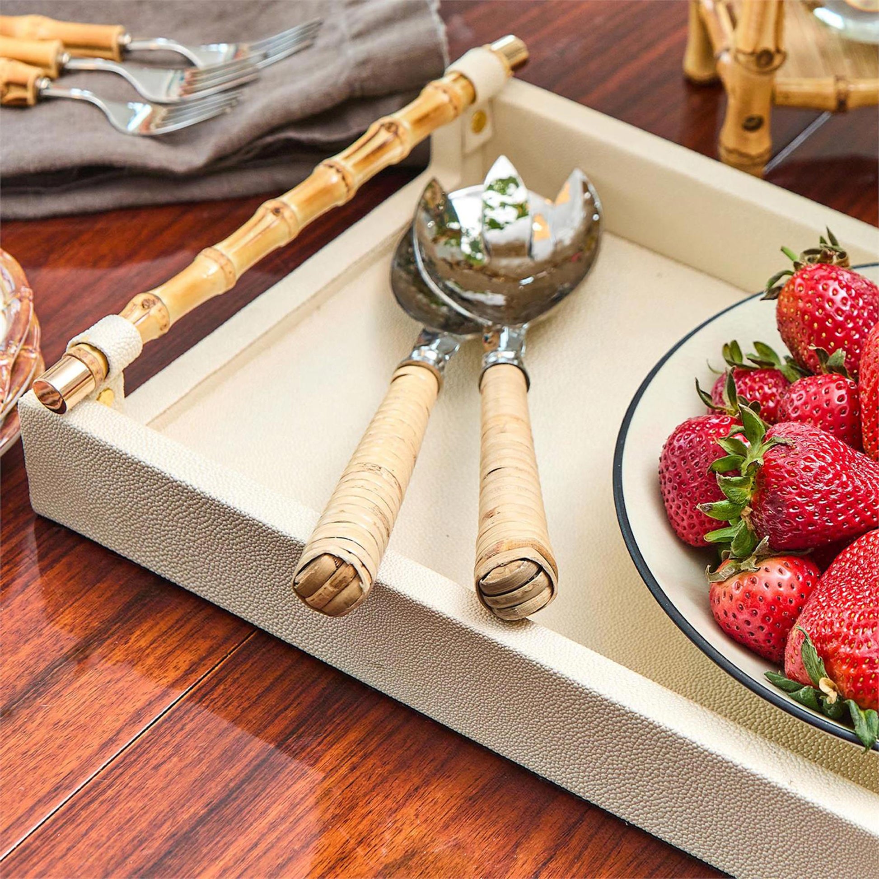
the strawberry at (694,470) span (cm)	5
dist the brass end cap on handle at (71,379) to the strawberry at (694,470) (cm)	20
